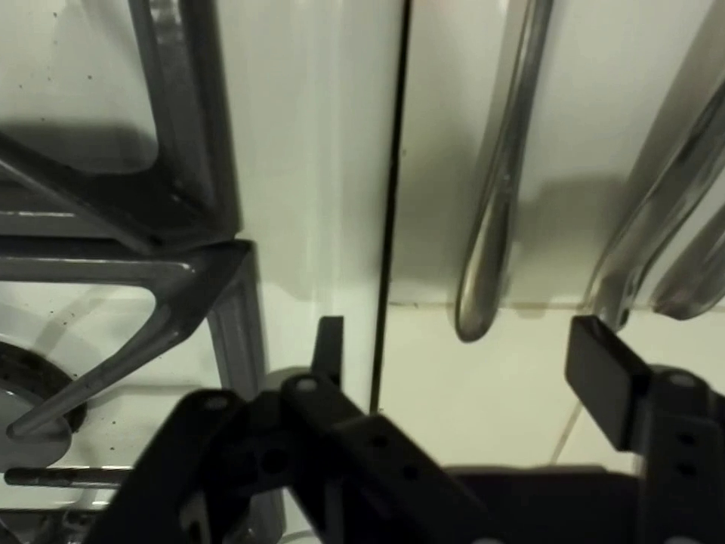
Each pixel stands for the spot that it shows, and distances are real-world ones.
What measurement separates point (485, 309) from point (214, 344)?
102 mm

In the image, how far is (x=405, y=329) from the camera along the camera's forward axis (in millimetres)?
199

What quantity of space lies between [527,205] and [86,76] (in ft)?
0.464

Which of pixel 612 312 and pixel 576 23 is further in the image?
pixel 612 312

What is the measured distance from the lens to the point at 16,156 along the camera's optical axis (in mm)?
131

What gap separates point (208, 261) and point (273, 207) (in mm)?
28

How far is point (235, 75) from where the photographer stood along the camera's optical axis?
0.473 ft

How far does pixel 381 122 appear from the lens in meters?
0.149

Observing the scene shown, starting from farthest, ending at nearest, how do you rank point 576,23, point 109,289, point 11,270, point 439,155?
1. point 109,289
2. point 11,270
3. point 439,155
4. point 576,23

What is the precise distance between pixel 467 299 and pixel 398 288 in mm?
24

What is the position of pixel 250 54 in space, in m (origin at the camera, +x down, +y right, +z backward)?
(-0.055, -0.028, -0.140)

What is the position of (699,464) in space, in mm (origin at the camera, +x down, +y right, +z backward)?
(31, 54, -88)

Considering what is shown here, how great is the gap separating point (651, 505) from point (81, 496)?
335 mm

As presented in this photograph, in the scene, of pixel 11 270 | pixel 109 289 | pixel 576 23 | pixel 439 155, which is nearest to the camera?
pixel 576 23

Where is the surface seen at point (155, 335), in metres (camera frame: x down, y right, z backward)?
(0.020, -0.065, -0.175)

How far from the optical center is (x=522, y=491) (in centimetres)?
9.1

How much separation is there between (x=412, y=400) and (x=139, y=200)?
13.3cm

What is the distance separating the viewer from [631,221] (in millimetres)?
167

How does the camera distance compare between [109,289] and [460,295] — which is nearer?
[460,295]

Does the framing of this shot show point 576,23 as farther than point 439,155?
No

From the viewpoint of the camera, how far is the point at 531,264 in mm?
179

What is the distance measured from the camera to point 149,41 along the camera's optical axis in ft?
0.442

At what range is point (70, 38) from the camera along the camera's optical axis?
164mm
